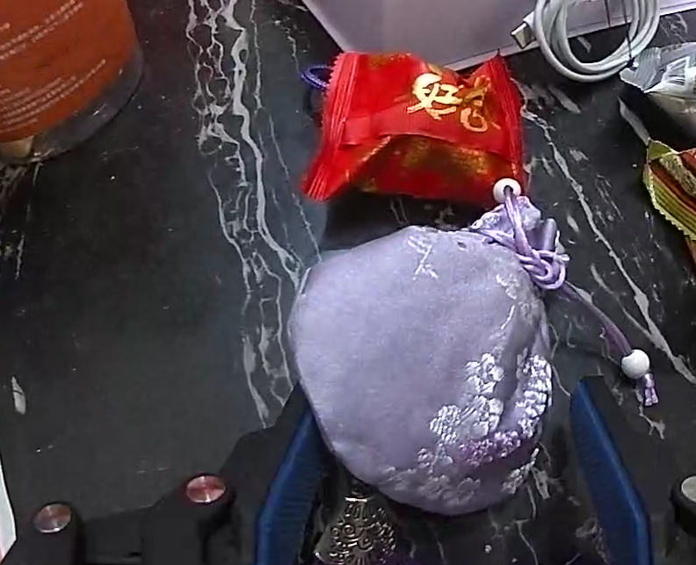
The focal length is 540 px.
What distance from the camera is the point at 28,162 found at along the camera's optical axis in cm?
18.4

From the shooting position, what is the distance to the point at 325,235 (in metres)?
0.16

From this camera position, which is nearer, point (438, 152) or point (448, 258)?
point (448, 258)

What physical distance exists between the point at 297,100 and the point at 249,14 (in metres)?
0.07

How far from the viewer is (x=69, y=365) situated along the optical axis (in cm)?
14.5

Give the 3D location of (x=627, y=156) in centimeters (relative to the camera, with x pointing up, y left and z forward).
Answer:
(4.5, -9.8, 17.0)

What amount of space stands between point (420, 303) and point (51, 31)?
5.94 inches

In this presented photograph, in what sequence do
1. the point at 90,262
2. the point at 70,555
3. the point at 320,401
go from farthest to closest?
the point at 90,262 → the point at 320,401 → the point at 70,555

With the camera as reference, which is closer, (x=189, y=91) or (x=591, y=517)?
(x=591, y=517)

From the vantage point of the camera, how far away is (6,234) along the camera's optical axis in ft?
0.56

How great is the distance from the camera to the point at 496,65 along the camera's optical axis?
15.2cm

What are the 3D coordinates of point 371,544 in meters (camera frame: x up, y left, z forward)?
(-0.062, -0.003, 0.118)

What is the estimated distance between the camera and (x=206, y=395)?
0.14 meters

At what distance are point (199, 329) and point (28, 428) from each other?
0.207 feet

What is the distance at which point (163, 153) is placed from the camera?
0.18 meters

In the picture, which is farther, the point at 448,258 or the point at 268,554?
the point at 448,258

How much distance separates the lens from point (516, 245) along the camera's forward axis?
0.13 meters

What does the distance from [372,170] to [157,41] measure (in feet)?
0.47

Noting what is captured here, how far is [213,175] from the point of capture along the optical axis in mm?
176

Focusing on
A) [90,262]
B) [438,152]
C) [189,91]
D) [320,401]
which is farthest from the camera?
[189,91]

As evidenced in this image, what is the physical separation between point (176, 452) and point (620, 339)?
12.5cm

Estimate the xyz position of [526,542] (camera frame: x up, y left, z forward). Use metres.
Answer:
(-0.064, -0.041, 0.115)

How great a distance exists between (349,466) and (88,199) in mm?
136
